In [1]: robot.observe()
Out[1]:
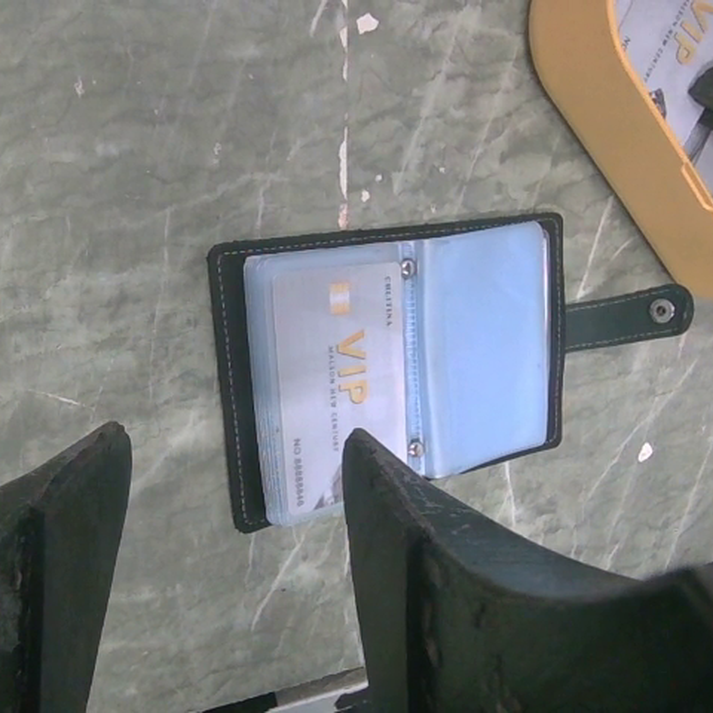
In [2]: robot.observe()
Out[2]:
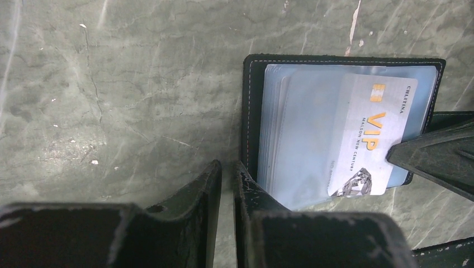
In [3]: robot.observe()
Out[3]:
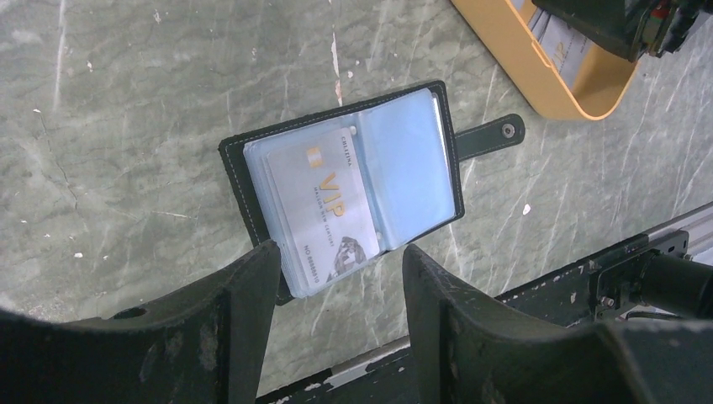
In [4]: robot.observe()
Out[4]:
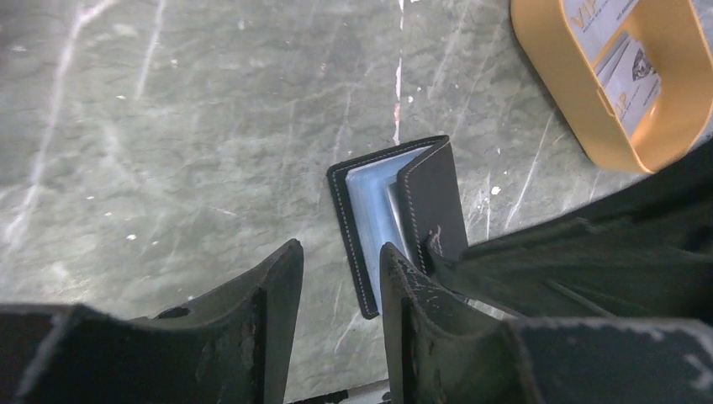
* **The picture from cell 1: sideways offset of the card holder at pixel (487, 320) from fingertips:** 0.096 m right
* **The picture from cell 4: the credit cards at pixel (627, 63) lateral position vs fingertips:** 0.218 m right
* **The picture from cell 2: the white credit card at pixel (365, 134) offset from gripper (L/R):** 0.092 m right
